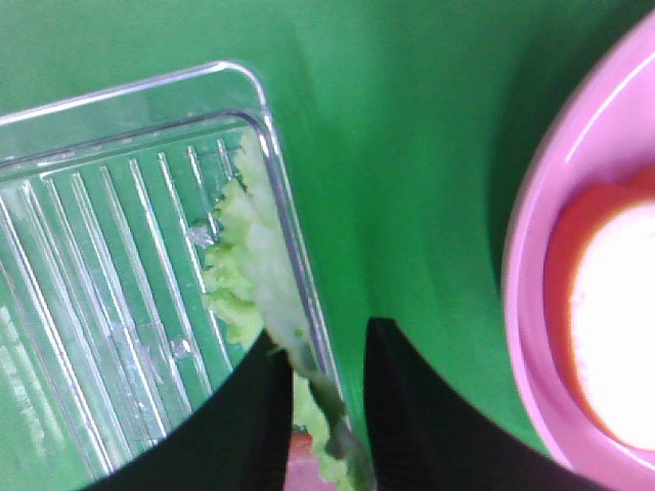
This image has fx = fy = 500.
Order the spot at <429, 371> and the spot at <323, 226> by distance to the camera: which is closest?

Going with the spot at <429, 371>.

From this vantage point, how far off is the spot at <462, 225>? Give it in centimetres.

Estimated at 18.1 cm.

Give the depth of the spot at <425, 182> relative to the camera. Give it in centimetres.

Roughly 17.8 cm.

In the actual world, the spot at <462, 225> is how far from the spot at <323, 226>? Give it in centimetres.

Best guess: 5.0 cm.

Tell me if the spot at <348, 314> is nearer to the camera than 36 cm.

yes

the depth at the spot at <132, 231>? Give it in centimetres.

Roughly 18.9 cm from the viewpoint.

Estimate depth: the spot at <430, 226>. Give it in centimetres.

Roughly 18.2 cm from the viewpoint.

